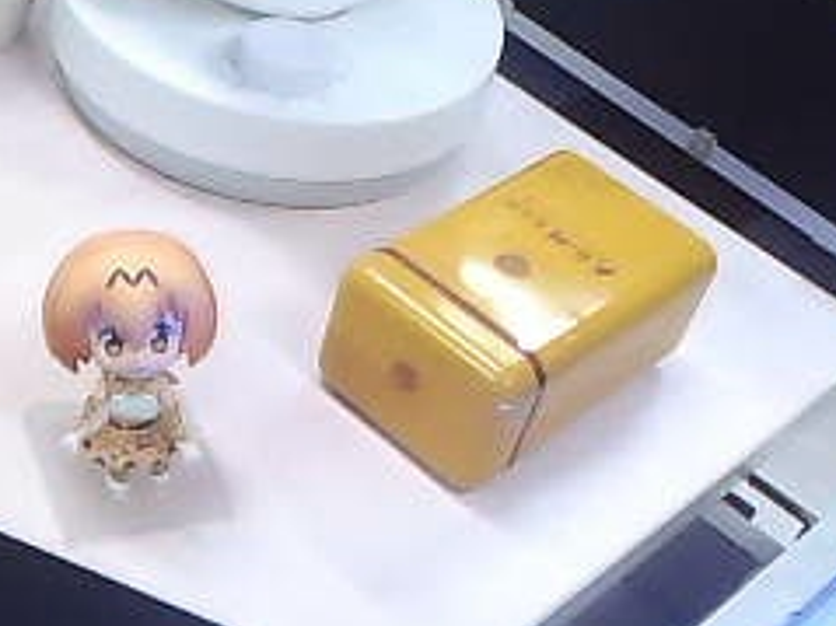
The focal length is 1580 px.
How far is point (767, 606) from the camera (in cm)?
46.9
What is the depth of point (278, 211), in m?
0.680
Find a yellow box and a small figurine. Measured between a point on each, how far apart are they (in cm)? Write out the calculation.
Yellow box: pixel (529, 302), depth: about 57.0 cm
Small figurine: pixel (131, 309), depth: about 48.9 cm
Difference in the image plane: about 13.8 cm
Depth difference = 57.0 - 48.9 = 8.1 cm
Total distance = sqrt(difference in the image plane^2 + depth difference^2) = sqrt(13.8^2 + 8.1^2) = 16.0 cm
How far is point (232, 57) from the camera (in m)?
0.659
